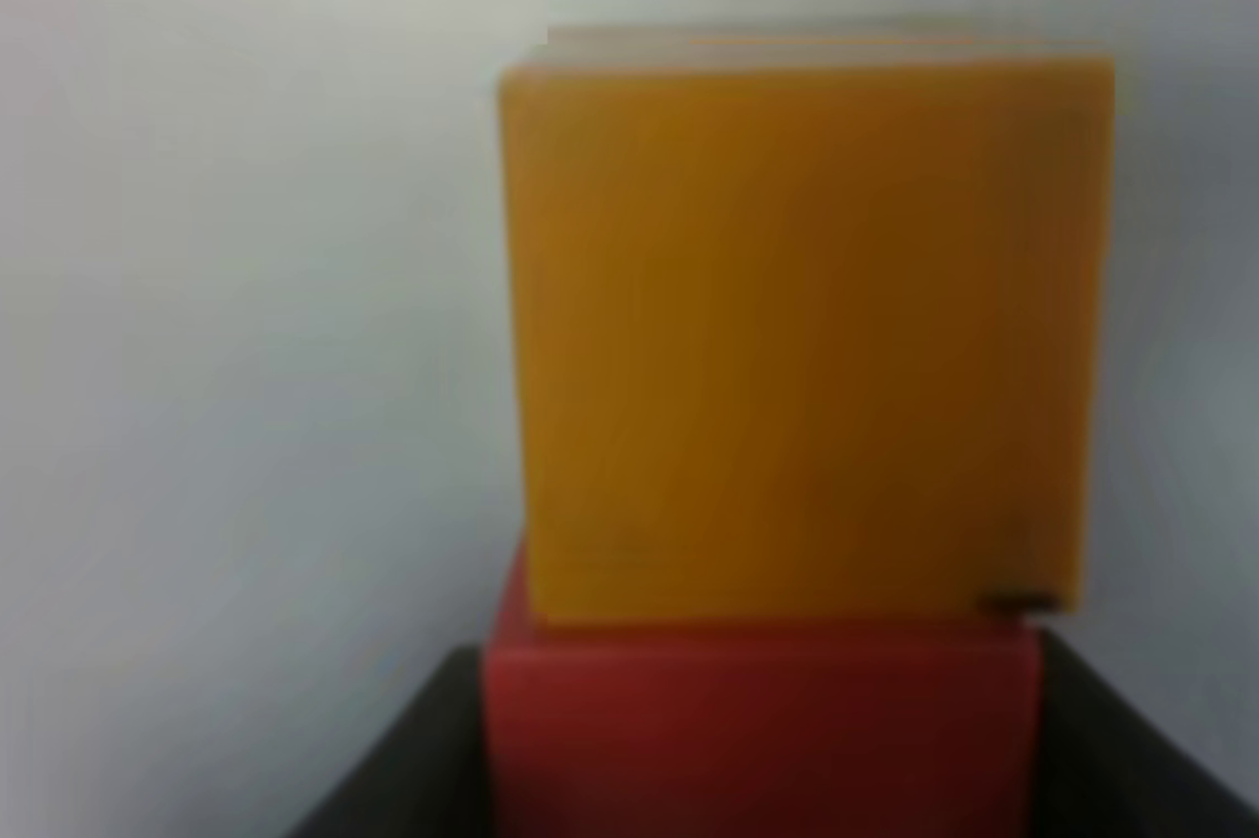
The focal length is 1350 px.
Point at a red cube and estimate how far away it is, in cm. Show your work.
Position in the image: (814, 761)
Edge pixels: (488, 726), (1026, 777)
Size in pixels = √((1026 − 488)² + (777 − 726)²) = 540 px
True size ≈ 4.1 cm
Depth = focal length × true size ÷ size in pixels = 1350 × 4.1 ÷ 540 = 10.2 cm
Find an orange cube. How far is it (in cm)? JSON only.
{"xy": [810, 262], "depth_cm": 9.0}
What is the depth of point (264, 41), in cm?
13.6
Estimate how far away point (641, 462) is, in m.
0.095
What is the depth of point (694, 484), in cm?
9.5
